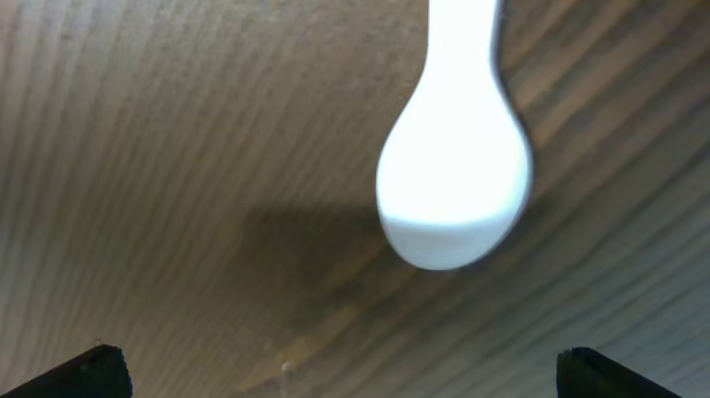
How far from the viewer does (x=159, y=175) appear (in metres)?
0.114

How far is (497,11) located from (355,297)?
8.7 centimetres

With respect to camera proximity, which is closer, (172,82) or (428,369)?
(172,82)

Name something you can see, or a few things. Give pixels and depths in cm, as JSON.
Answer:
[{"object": "white plastic spoon", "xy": [457, 187], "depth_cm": 11.4}]

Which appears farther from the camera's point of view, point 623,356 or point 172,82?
point 623,356

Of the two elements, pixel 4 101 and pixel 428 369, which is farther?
pixel 428 369

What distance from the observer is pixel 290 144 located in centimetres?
10.9

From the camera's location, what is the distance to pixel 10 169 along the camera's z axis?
0.113m

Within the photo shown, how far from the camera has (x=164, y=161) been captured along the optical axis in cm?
11.1

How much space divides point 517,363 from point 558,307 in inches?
1.16

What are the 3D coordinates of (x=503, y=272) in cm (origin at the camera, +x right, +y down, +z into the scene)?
(4.2, 2.1, 13.3)

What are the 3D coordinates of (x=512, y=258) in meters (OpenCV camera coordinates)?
(0.044, 0.017, 0.130)

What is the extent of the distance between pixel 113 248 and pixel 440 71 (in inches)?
3.99

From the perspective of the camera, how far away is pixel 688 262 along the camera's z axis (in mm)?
131

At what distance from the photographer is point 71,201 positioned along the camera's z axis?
11.9cm

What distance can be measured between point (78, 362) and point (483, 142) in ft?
0.311

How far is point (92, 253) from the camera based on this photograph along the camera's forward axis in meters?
0.129

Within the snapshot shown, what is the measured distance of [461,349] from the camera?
15.3cm
